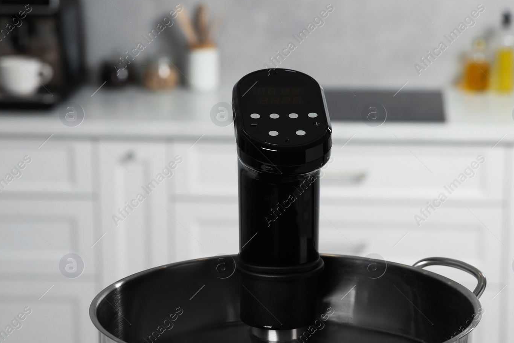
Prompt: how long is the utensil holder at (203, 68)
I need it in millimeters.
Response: It measures roughly 120 mm.

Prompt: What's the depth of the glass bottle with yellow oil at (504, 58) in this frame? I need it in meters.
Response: I'd estimate 2.605 m.

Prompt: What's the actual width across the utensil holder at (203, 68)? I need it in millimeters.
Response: 84 mm or so.

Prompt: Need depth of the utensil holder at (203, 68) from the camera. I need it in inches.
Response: Around 103.4 in.

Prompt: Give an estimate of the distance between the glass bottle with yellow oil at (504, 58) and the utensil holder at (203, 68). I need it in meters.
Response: I get 0.788 m.

